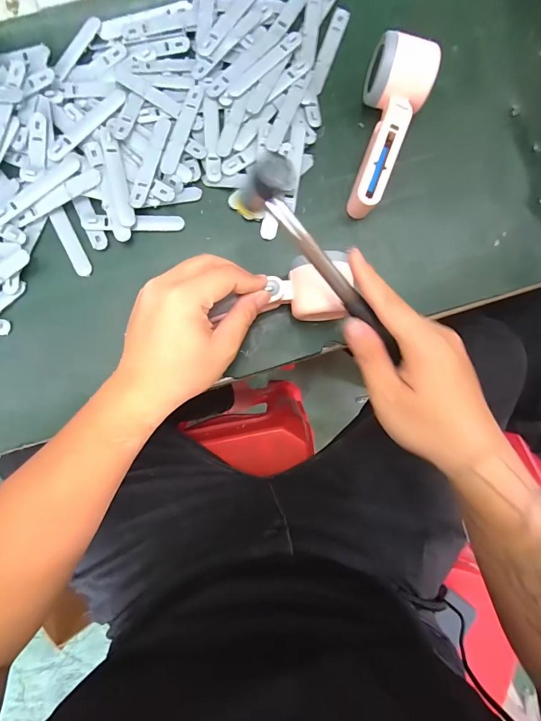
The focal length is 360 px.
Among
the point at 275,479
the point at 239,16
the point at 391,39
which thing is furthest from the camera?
the point at 275,479

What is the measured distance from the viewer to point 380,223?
1.230 feet

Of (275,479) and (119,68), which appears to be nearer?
(119,68)

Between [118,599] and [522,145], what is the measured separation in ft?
2.244

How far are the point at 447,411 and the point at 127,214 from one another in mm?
324

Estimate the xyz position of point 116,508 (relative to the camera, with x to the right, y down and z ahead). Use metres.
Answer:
(-0.186, 0.179, 0.433)

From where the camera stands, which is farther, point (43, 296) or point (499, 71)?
point (499, 71)

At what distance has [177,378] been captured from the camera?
0.266 metres

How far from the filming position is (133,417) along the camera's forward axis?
262 millimetres

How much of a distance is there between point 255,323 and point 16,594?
27.2 cm

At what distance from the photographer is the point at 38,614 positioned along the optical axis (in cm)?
26.1

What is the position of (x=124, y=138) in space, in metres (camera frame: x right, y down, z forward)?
(-0.140, -0.213, 0.343)

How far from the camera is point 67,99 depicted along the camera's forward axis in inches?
13.71

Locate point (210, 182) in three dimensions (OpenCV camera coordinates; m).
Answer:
(-0.060, -0.179, 0.359)

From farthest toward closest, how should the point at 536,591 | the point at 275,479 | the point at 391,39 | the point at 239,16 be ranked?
the point at 275,479 → the point at 239,16 → the point at 391,39 → the point at 536,591

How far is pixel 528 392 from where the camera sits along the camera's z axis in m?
0.533

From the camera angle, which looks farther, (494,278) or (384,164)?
(494,278)

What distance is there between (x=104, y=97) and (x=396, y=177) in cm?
30.2

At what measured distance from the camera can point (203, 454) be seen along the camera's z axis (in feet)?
1.712

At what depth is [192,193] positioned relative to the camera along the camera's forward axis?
0.357 meters

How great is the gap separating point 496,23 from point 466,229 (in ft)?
0.767

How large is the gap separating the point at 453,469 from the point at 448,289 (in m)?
0.210

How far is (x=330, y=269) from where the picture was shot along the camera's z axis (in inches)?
10.58
